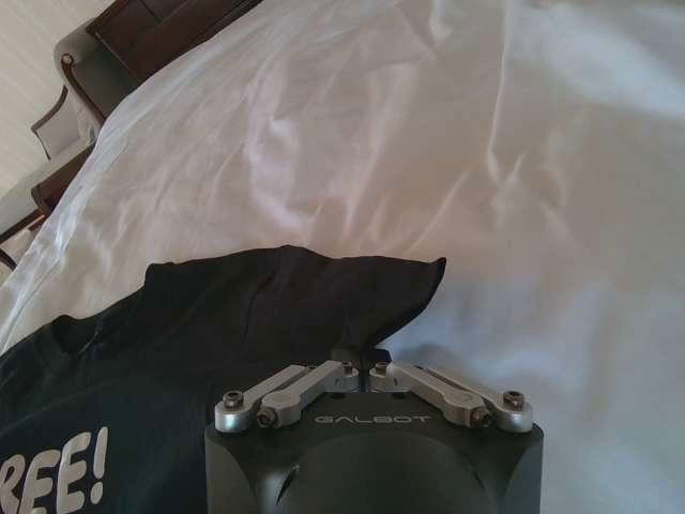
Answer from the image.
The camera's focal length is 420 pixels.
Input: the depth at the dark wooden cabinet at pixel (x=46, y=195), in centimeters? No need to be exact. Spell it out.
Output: one hundred sixty-one centimetres
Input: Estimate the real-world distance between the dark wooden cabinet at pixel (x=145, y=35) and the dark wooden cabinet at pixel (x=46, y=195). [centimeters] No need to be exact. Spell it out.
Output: one hundred fifty centimetres
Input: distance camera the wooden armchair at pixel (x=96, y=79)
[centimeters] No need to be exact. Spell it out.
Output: two hundred sixty-five centimetres
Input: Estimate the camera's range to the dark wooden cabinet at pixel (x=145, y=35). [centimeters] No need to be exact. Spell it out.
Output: two hundred fifty-eight centimetres
